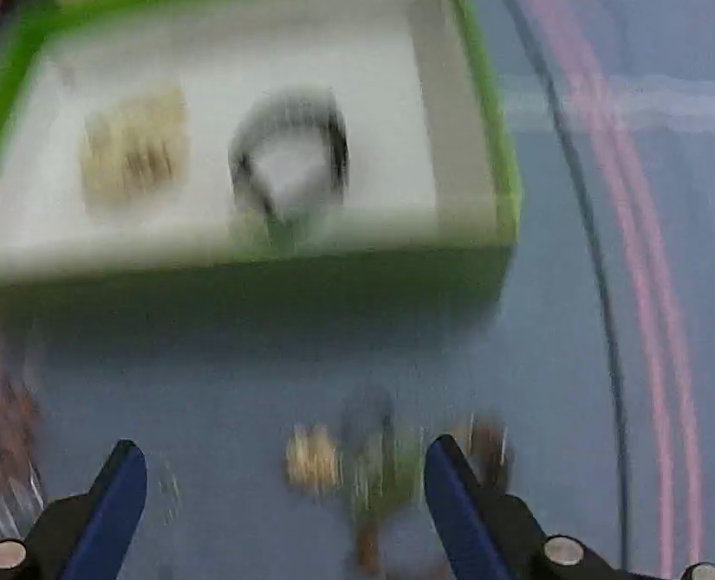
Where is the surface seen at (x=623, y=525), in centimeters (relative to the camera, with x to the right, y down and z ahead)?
(11.5, 9.6, 18.8)

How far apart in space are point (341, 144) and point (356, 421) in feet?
0.452

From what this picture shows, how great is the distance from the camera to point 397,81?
301 mm

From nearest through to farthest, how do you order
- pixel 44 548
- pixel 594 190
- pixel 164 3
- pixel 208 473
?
pixel 44 548 < pixel 208 473 < pixel 594 190 < pixel 164 3

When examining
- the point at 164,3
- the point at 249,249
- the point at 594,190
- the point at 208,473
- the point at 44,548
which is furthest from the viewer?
the point at 164,3

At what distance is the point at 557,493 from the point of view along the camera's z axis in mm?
198

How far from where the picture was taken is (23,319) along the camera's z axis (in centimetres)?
24.1

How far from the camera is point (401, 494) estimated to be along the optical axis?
20.6 centimetres

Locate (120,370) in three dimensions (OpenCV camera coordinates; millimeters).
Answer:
(-117, 40, 245)

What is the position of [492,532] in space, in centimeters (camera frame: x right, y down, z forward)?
(2.4, 4.0, 8.2)

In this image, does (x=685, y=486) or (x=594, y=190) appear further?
(x=594, y=190)

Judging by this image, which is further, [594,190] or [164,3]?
[164,3]

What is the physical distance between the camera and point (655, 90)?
0.928ft

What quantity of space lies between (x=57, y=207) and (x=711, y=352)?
0.377 metres

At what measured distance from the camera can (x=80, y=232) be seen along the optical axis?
28.5cm

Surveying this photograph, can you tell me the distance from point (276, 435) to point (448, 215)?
131 mm

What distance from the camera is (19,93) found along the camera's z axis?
0.274 m

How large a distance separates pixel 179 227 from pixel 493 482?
20.3 centimetres

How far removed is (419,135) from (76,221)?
0.208 m

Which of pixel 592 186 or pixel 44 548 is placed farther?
pixel 592 186

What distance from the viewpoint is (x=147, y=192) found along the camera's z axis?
270 mm

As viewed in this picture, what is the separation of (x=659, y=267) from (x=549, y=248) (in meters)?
0.060

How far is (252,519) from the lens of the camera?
208mm
